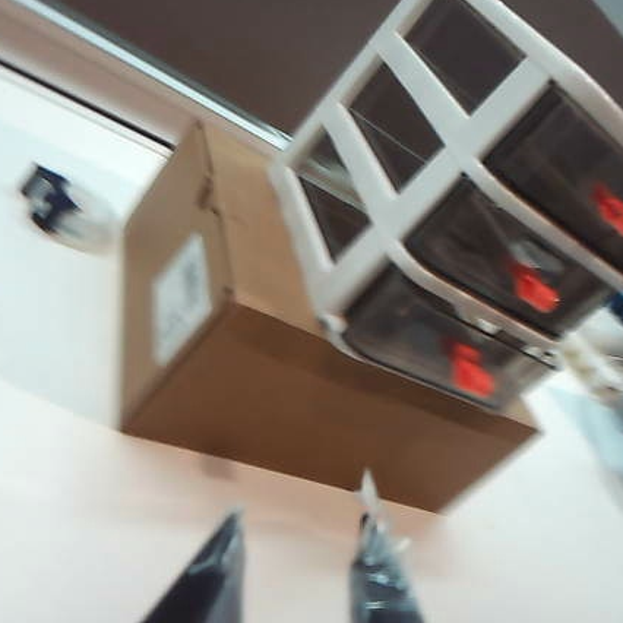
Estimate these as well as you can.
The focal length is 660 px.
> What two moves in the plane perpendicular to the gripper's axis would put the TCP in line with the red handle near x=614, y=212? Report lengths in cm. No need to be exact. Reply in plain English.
The alignment correction needed for the red handle near x=614, y=212 in the end effector's frame is 12cm right and 5cm down.
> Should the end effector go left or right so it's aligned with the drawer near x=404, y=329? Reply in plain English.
From the hand's current position, the drawer near x=404, y=329 is to the right.
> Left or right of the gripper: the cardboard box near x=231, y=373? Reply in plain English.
With the gripper as reference, the cardboard box near x=231, y=373 sits to the left.
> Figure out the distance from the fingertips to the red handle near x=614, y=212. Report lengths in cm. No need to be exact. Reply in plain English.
The separation between the fingertips and the red handle near x=614, y=212 measures 26cm.
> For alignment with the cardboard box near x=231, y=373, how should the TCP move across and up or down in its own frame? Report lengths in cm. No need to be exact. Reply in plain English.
Aligning the claw with the cardboard box near x=231, y=373 in the tool frame takes 5cm left and 11cm down.
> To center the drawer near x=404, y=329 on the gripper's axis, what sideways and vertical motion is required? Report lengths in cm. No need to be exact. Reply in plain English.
The alignment correction needed for the drawer near x=404, y=329 in gripper coordinates is 3cm right and 9cm down.
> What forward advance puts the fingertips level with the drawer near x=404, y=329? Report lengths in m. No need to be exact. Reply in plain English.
The fingertips would draw even with the drawer near x=404, y=329 after a forward move of 0.19m.
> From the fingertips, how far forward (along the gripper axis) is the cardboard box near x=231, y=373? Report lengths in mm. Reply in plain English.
The fingertips would draw even with the cardboard box near x=231, y=373 after a forward move of 176mm.
